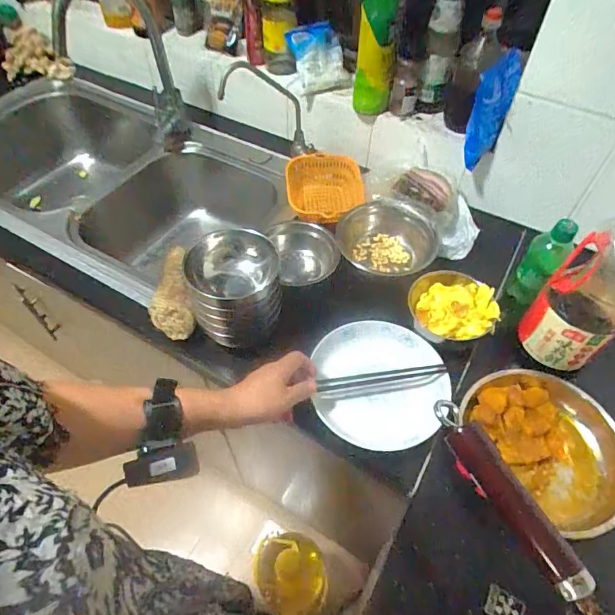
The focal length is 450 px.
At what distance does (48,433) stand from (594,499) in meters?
0.616

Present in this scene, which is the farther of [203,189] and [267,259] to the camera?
[203,189]

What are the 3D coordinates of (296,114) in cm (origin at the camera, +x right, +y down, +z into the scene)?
(-2.3, -39.7, 91.8)

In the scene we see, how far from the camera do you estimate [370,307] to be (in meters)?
0.691

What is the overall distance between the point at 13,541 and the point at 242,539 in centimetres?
120.6

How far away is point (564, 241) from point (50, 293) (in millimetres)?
961

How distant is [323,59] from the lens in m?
0.851

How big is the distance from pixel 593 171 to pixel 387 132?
375mm

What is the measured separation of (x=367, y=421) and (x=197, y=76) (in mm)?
794

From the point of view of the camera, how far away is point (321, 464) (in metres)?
1.238

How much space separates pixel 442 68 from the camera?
0.770 m

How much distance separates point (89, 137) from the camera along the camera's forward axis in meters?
1.196

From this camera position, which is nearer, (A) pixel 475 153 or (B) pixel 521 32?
(B) pixel 521 32

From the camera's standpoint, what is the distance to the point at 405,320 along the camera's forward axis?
2.194 feet

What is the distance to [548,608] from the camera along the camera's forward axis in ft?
1.531

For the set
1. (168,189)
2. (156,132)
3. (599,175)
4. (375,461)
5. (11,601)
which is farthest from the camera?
(168,189)

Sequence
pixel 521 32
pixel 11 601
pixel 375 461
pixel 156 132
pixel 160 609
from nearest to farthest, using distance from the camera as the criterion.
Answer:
pixel 11 601 < pixel 160 609 < pixel 375 461 < pixel 521 32 < pixel 156 132

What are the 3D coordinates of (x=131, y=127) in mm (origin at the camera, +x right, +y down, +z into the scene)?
(-431, -440, 1093)

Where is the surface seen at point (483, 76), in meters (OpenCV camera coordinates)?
(0.288, -0.378, 0.729)

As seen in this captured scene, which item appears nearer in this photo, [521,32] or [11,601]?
[11,601]

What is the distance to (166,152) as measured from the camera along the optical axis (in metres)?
1.084

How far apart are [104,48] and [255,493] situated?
120.9cm

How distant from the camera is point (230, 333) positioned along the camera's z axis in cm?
63.1
